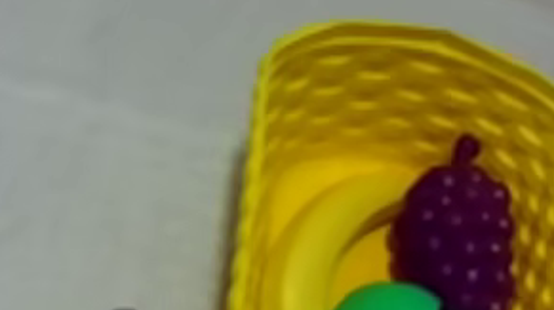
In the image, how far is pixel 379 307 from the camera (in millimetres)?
332

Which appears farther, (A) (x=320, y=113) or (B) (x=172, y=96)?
(B) (x=172, y=96)

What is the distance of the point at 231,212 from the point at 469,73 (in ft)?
0.484

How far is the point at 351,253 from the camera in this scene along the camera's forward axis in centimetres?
39.6

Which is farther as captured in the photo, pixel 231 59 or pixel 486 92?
pixel 231 59

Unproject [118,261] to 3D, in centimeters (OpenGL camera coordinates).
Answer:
(-8.2, -5.5, -37.3)

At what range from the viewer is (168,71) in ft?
1.479

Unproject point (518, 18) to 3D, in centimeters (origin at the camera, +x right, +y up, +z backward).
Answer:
(18.7, 10.7, -54.7)

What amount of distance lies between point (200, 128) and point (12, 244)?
129 millimetres

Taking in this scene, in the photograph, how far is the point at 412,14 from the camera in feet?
1.713

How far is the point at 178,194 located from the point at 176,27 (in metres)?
0.125

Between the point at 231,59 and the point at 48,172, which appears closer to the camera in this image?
the point at 48,172

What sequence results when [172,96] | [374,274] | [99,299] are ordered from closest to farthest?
[99,299] < [374,274] < [172,96]

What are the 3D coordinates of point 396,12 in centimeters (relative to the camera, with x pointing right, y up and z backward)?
(8.6, 10.3, -52.1)

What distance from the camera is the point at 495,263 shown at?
0.363 m

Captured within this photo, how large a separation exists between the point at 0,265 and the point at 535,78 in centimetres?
29.1

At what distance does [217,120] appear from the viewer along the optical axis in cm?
43.5

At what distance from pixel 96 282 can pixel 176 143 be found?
9.7 cm

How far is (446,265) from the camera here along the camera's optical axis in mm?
361

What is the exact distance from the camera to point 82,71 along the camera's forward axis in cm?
43.7

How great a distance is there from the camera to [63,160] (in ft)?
1.315

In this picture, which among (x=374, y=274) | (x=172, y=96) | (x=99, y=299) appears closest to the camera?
(x=99, y=299)

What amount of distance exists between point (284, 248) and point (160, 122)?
113 millimetres
